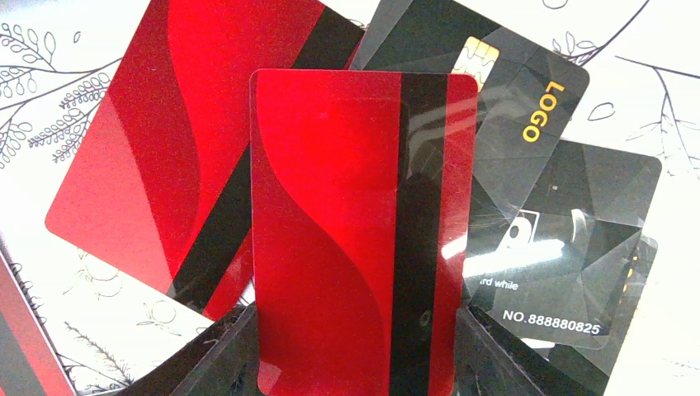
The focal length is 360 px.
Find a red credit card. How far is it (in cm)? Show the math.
Location: (363, 134)
Edge pixels: (253, 233), (465, 233)
Apparent size = 465 - 253 = 212 px
Actual size ~ 5.3 cm
Distance = focal length * actual size / apparent size = 360 * 5.3 / 212 = 9.0 cm
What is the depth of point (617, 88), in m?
0.089
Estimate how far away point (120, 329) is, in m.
0.098
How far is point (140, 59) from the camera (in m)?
0.086
